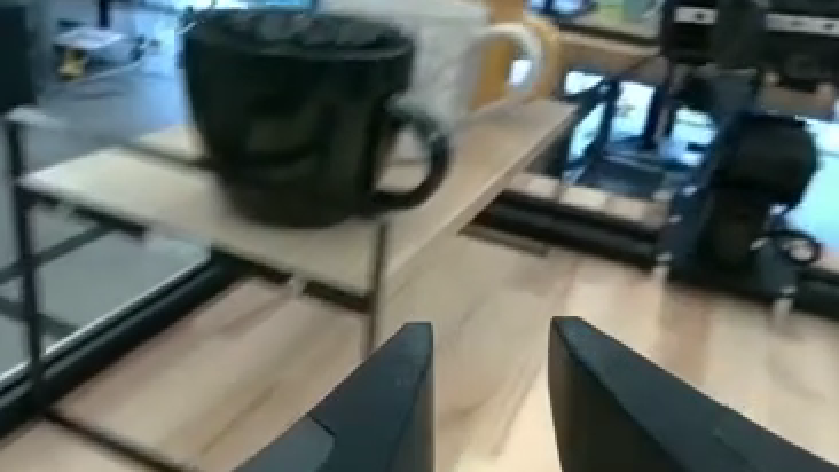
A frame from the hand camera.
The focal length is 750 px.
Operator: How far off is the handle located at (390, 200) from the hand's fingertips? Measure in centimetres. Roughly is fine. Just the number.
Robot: 24
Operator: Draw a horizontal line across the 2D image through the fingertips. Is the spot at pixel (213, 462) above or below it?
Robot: below
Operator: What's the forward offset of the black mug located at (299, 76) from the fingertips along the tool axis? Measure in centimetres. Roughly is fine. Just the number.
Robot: 21
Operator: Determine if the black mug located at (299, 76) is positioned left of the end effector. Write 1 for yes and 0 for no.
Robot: 1
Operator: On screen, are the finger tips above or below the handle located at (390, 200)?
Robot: below
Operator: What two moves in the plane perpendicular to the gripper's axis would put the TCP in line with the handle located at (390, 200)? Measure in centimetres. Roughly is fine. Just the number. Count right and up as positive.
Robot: -2, -5
